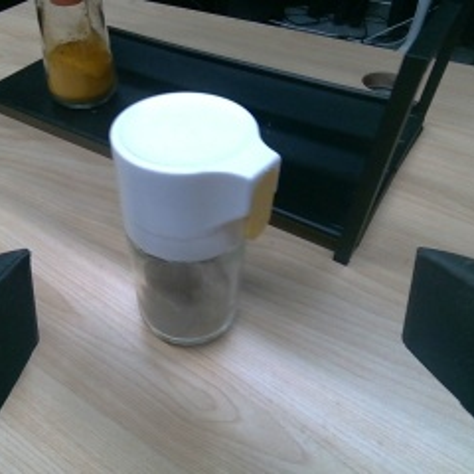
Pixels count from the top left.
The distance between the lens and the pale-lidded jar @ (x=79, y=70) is 38.0 centimeters.
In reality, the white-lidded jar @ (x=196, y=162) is 6.4 centimeters wide.
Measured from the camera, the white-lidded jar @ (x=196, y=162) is 15.6 centimeters away.
